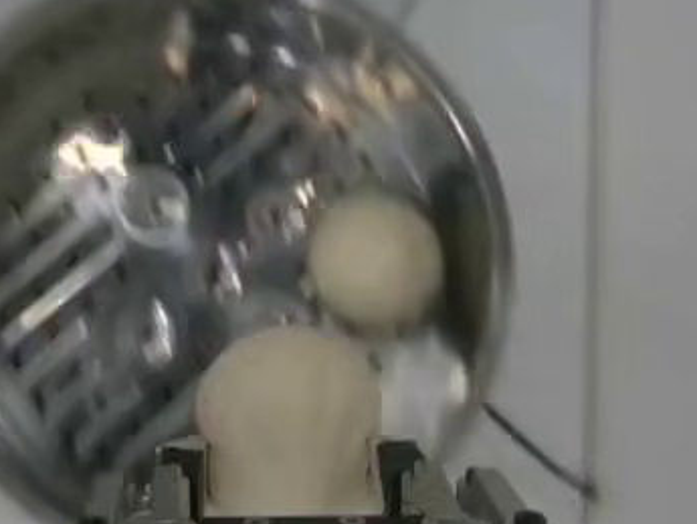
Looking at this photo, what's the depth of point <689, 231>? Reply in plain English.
From the lens, point <689, 231> is about 61.0 centimetres away.

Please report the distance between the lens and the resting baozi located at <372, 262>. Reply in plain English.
The estimated depth of the resting baozi located at <372, 262> from the camera is 35.5 centimetres.

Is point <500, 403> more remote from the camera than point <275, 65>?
yes

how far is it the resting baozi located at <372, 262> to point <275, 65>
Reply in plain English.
In the real scene, the resting baozi located at <372, 262> and point <275, 65> are separated by 12.9 centimetres, point to point.

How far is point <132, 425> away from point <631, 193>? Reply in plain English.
The distance from point <132, 425> to point <631, 193> is 47.6 centimetres.

